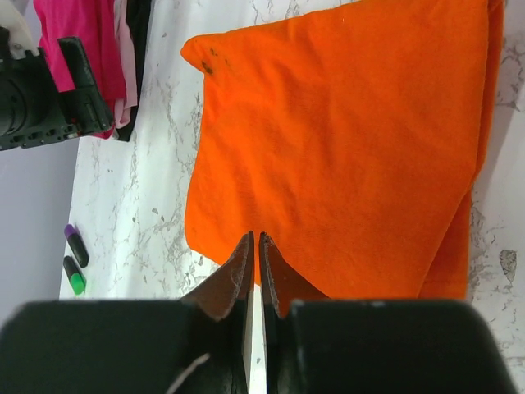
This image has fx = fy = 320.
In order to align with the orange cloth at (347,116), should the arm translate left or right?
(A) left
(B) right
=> B
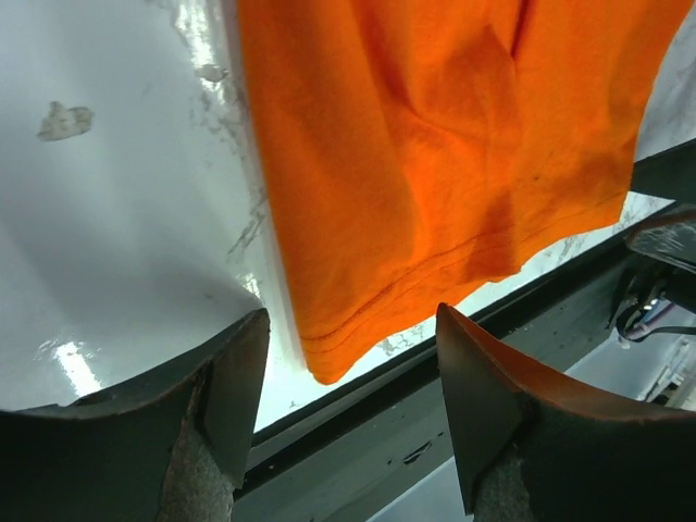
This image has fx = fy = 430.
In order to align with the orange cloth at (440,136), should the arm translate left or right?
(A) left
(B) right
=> B
